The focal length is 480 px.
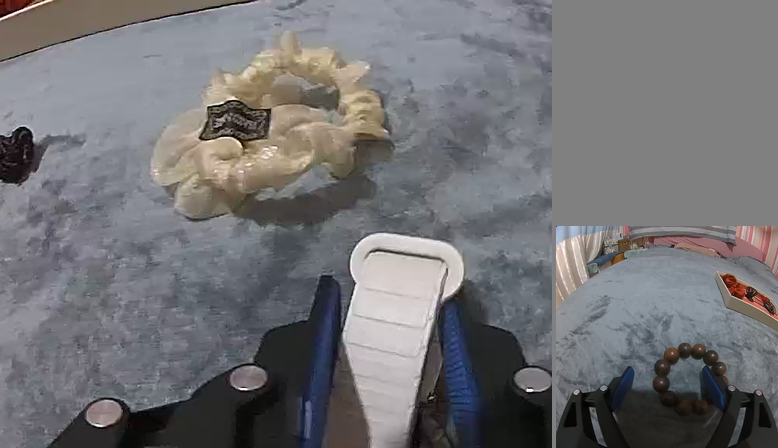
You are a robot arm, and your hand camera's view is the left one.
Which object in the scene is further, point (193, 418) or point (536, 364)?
point (536, 364)

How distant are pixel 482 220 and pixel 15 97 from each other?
27.3cm

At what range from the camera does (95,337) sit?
15.6cm

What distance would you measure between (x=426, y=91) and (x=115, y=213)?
13.2 cm

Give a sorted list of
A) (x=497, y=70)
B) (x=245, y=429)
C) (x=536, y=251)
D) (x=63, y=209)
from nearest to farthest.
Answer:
1. (x=245, y=429)
2. (x=536, y=251)
3. (x=497, y=70)
4. (x=63, y=209)

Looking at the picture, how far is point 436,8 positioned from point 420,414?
0.184 metres

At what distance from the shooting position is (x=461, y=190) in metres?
0.152

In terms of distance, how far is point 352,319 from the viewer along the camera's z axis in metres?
0.109

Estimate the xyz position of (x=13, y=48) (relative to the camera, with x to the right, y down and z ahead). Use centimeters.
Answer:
(-20.0, -11.7, 29.5)

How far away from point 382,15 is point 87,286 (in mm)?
178

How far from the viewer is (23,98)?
0.843 feet

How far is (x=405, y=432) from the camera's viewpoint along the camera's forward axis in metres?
0.095

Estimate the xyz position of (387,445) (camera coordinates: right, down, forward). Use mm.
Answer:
(22, 49, 95)

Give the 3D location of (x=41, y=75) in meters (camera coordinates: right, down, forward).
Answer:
(-0.152, -0.086, 0.266)

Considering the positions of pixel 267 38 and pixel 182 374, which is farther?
pixel 267 38

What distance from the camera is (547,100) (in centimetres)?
16.0

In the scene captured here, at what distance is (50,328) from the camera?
0.163 meters

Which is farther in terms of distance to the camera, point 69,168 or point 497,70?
point 69,168

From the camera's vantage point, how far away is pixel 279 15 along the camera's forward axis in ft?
0.773

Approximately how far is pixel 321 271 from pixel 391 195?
3.6cm

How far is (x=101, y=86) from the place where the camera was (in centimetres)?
23.8

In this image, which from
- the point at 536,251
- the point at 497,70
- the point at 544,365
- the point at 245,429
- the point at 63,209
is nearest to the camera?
the point at 245,429

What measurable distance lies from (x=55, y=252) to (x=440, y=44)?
0.604 feet
